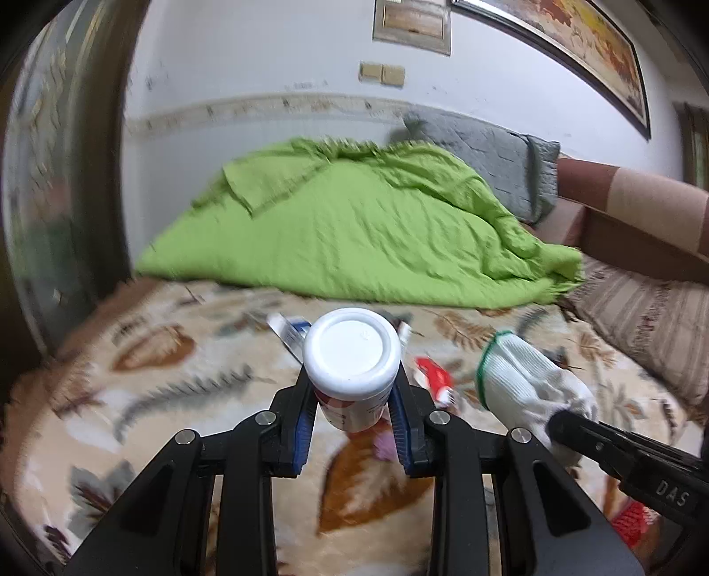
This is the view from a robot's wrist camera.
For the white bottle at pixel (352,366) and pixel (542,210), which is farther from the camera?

Pixel (542,210).

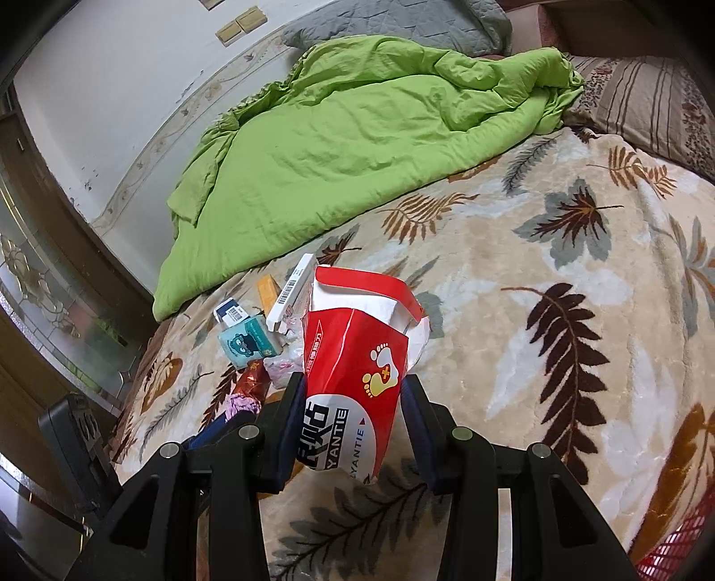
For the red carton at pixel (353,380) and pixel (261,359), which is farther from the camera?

Pixel (261,359).

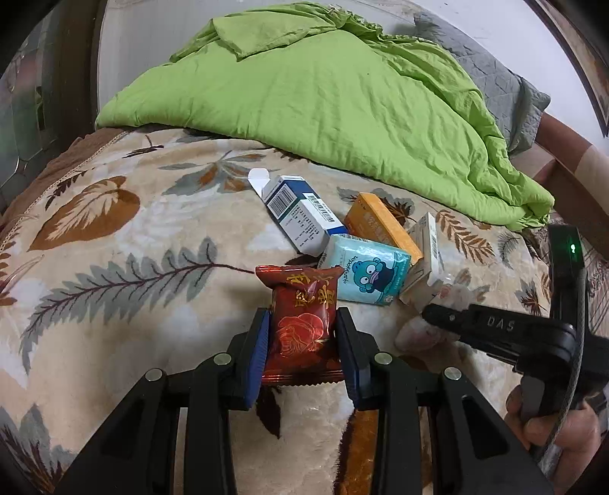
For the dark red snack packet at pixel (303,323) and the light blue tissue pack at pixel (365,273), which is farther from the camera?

The light blue tissue pack.

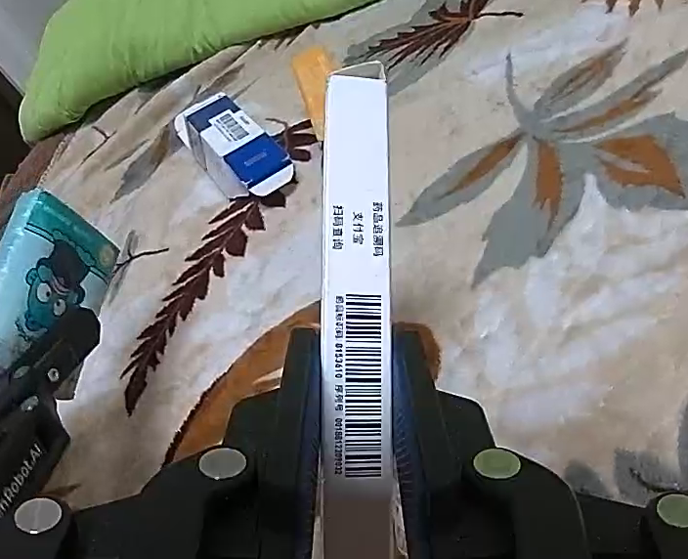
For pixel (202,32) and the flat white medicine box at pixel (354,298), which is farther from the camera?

Pixel (202,32).

